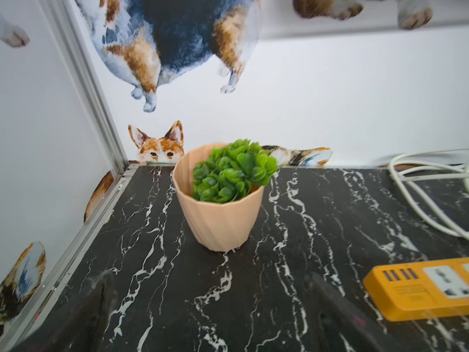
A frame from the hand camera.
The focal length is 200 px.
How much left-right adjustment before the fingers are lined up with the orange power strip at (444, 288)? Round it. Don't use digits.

Twenty-seven centimetres to the right.

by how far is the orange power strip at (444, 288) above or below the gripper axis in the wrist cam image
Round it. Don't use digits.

Thirteen centimetres down.

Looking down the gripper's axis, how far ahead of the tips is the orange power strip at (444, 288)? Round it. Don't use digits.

Nine centimetres.

